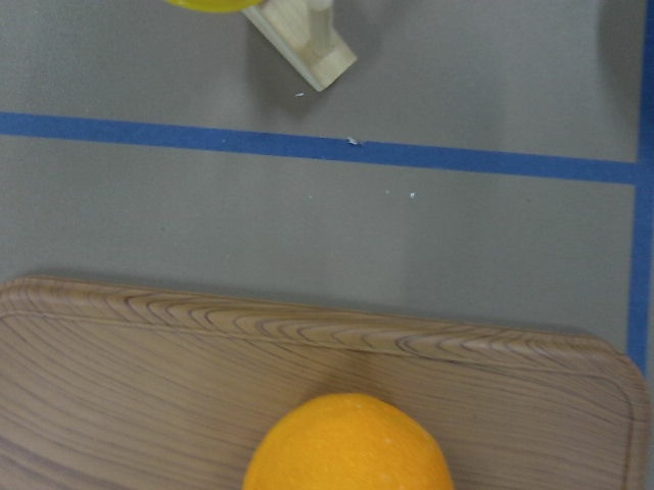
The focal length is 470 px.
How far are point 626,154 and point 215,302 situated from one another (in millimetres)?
199

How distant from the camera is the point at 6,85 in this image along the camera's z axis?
21.1 cm

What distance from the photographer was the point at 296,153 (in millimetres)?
214

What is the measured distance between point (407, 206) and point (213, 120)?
3.77 inches

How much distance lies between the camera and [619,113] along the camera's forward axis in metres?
0.219

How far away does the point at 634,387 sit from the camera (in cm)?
20.7

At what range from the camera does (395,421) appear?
169 millimetres

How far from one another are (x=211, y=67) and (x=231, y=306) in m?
0.107

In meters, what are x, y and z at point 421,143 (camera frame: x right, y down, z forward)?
(0.043, -0.047, 0.216)

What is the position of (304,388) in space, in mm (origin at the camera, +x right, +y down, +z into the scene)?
(-10, 60, 201)

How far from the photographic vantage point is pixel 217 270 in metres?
0.214

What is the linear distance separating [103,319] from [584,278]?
0.214 m

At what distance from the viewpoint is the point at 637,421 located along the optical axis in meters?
0.206

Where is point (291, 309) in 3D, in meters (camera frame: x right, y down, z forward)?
(-0.015, 0.028, 0.208)

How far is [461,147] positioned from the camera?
0.711 feet

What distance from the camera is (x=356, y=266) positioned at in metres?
0.216

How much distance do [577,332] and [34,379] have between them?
0.239m

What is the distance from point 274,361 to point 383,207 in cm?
8.4
